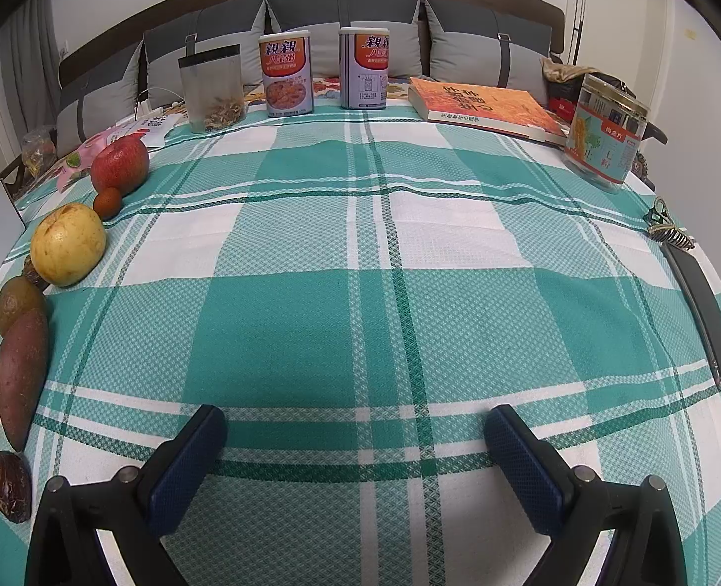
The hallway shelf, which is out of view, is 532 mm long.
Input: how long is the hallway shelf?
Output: The hallway shelf is 532 mm long.
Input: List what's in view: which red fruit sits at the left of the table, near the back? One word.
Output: Apple
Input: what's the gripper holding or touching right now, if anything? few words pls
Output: Nothing, the jaws are empty
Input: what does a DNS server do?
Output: It translates domain names into IP addresses so computers can find each other on a network.
Input: Guess how far the spot at 391,500 is from the lens. Roughly is fine.
Output: 87 millimeters
Input: how far away is the spot at 220,176 from the camera in this shot
Roughly is fine.
Output: 232 millimeters
Input: Depth check: which is nearer the camera, the spot at 260,306 or the spot at 381,459?
Output: The spot at 381,459
Input: Tell me the distance from the viewpoint to the orange book at 487,103. Roughly is fine.
Output: 338 millimeters
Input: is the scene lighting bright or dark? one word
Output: Bright
